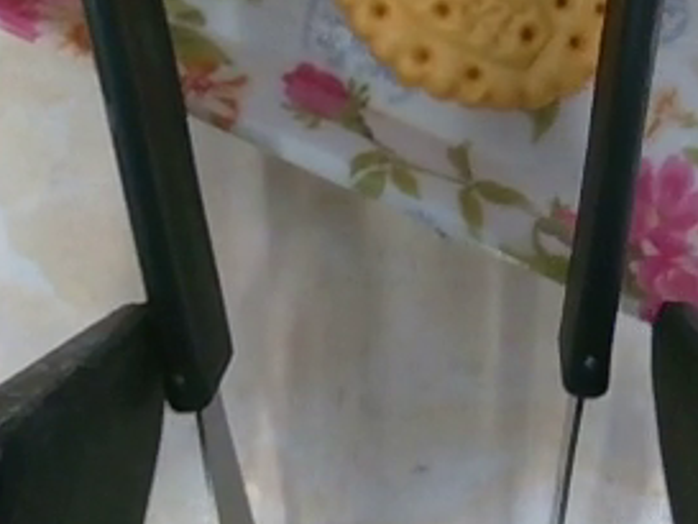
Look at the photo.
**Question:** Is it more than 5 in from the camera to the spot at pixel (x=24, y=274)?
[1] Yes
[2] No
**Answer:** 1

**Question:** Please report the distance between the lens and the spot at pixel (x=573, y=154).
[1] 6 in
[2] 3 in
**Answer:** 1

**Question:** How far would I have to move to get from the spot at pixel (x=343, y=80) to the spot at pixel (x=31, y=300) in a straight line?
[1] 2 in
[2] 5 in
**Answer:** 1

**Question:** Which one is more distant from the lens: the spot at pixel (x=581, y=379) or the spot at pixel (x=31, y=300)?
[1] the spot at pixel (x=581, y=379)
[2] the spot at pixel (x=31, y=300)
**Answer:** 2

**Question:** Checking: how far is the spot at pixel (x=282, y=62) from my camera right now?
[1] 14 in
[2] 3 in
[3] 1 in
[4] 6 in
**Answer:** 4

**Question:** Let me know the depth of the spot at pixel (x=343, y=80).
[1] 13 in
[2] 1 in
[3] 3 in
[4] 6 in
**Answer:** 4

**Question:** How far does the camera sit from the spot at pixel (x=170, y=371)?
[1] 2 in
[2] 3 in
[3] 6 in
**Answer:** 3

